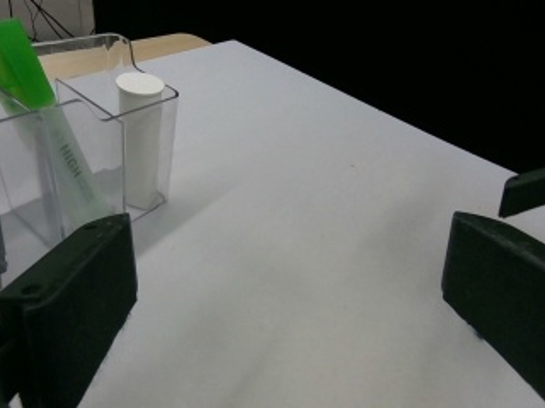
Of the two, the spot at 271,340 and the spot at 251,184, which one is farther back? The spot at 251,184
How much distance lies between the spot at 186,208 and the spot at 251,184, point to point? 6.4 centimeters
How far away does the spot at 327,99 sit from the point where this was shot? 48.5 centimeters
